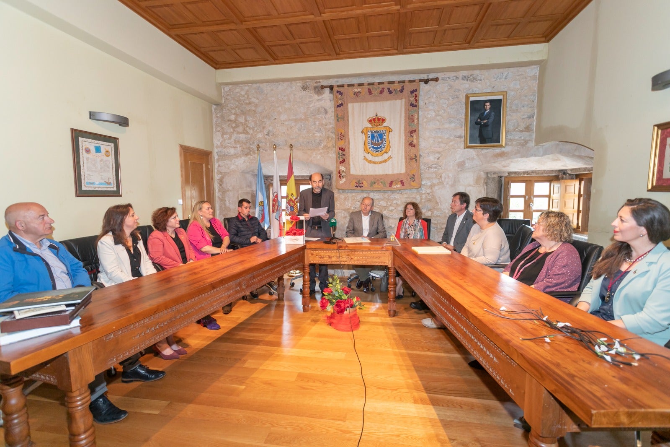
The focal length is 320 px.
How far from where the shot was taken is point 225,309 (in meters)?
3.69

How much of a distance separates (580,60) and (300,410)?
4.67 metres

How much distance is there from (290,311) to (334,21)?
11.6ft

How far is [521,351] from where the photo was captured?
117 cm

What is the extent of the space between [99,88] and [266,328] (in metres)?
3.20

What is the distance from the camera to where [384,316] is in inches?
139

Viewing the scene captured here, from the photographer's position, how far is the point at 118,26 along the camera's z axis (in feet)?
11.6

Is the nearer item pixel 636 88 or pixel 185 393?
pixel 185 393

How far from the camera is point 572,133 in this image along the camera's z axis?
3912mm

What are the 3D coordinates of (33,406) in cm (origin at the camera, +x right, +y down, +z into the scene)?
(-191, 116, 204)

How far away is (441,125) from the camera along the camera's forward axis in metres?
5.13

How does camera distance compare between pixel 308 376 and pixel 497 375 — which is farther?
pixel 308 376

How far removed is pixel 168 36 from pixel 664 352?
5.51 m

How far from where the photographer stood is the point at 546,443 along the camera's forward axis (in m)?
1.09

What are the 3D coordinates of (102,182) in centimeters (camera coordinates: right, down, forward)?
(-262, -46, 362)

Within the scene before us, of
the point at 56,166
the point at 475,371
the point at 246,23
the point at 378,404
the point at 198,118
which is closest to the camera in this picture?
the point at 378,404

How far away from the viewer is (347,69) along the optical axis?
510 centimetres

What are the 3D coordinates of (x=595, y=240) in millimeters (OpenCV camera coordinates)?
(2797, 182, 3465)

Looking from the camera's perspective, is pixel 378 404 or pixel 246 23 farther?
pixel 246 23

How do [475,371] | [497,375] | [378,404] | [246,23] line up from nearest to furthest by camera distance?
[497,375] → [378,404] → [475,371] → [246,23]

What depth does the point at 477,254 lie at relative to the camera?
316 cm

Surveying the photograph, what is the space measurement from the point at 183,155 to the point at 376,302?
364 cm

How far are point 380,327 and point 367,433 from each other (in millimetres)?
1476
